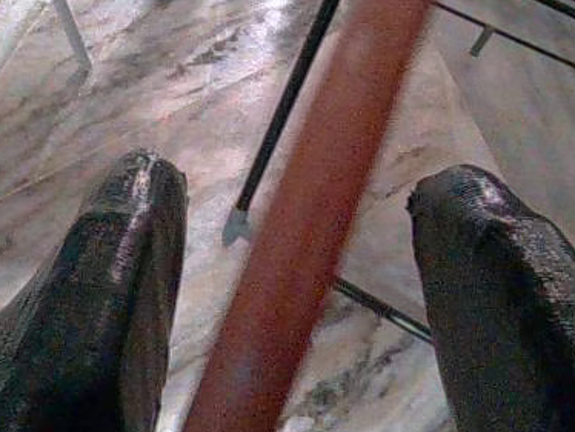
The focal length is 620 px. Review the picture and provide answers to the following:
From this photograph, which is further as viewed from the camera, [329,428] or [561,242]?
[329,428]

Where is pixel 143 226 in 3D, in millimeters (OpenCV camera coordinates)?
(-17, 1, 72)

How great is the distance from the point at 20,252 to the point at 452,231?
30.92 inches

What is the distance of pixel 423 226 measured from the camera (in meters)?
0.099

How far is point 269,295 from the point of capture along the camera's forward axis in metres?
0.068

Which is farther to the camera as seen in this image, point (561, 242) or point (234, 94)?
point (234, 94)

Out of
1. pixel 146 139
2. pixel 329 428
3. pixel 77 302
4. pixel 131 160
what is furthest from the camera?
pixel 146 139

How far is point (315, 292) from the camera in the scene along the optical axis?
0.071 meters

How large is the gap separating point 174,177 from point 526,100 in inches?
43.87

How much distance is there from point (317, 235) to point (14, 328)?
33 millimetres

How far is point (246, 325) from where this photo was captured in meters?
0.068

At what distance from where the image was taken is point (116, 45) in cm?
97.5

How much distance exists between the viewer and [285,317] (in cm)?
6.8

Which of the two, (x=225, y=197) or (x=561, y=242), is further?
(x=225, y=197)

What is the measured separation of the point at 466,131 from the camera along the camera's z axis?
103.0 cm

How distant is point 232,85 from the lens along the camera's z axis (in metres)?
0.982

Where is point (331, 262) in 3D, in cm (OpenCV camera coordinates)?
(0.5, 0.5, 7.2)

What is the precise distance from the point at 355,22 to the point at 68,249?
44 millimetres

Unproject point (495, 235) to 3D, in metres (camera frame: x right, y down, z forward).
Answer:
(0.024, 0.002, 0.075)

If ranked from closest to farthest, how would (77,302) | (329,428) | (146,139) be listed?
(77,302) < (329,428) < (146,139)

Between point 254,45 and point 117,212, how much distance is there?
1005 millimetres

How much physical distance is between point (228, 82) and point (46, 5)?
326 millimetres

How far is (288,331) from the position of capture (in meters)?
0.069
